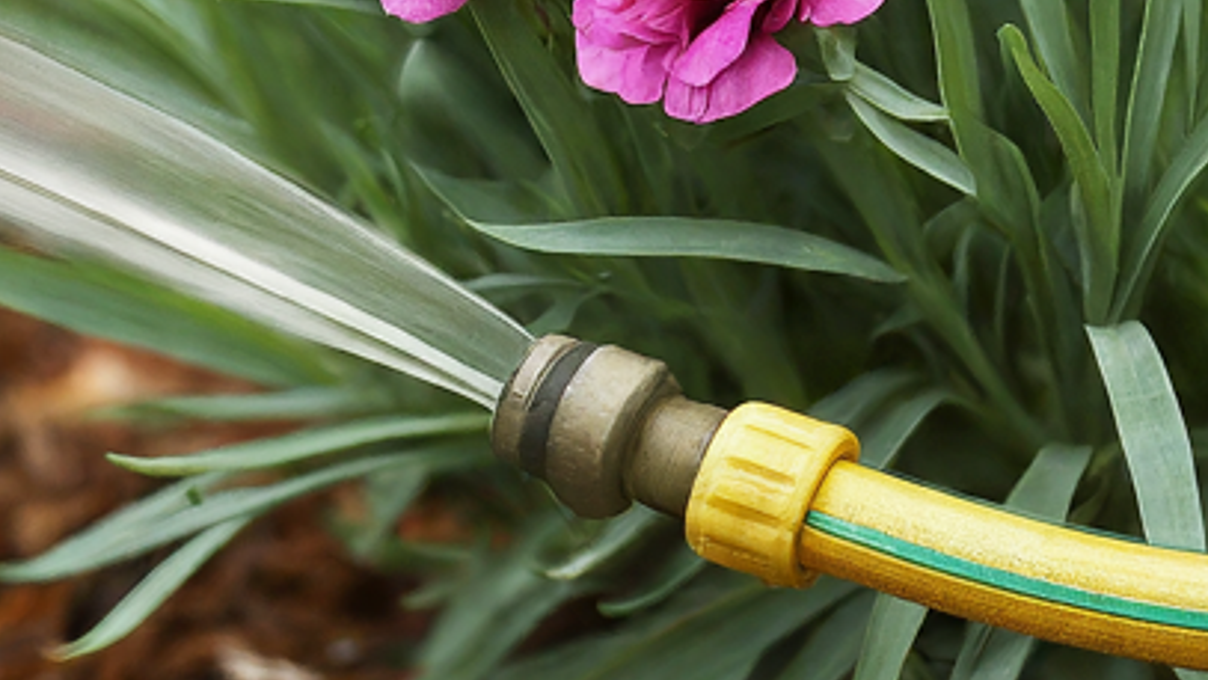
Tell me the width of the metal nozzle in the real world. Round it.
about 3 cm
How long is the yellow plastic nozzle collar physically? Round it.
about 3 cm
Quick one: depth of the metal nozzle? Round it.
about 48 cm
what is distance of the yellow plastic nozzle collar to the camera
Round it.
about 47 cm
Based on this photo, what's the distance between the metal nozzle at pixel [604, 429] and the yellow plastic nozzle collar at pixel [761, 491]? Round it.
about 4 cm
